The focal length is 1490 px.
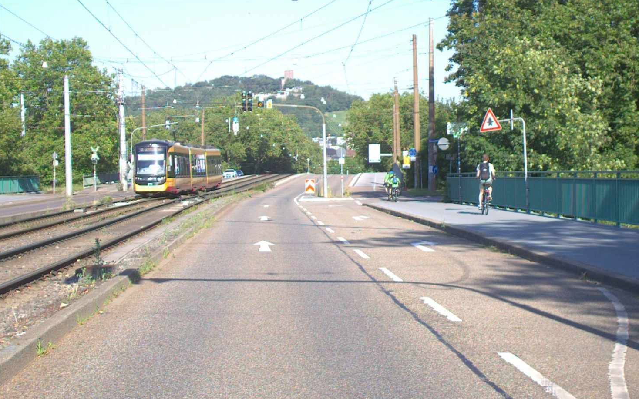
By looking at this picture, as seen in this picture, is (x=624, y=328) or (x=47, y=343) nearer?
(x=47, y=343)

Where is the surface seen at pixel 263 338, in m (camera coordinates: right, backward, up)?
(-0.52, -13.88, -1.28)

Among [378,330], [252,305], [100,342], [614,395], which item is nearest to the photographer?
[614,395]

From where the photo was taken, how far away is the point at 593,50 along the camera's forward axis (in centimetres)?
6440

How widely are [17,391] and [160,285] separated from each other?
9.93 metres

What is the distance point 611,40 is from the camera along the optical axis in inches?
2608

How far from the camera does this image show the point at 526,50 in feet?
198

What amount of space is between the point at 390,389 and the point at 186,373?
5.57 ft

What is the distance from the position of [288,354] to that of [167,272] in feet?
35.2

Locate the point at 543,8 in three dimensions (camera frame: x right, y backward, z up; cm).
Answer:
(1043, -6971, 886)

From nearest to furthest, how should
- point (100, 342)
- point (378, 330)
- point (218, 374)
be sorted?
point (218, 374) < point (100, 342) < point (378, 330)

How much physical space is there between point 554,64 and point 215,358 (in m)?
49.4

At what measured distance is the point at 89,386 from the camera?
10652mm

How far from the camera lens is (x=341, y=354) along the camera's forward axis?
12795 mm

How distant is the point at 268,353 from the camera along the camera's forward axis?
12756mm

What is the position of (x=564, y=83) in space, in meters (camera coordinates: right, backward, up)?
(9.80, -59.93, 4.62)

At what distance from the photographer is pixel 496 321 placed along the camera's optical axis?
15895 millimetres

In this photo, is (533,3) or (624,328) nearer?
(624,328)

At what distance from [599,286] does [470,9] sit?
5950cm

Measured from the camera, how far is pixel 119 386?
10.8 m

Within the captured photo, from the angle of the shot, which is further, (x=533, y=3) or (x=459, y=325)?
(x=533, y=3)

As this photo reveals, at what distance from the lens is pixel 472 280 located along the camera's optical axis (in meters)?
22.0

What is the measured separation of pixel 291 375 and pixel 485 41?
58.6 meters
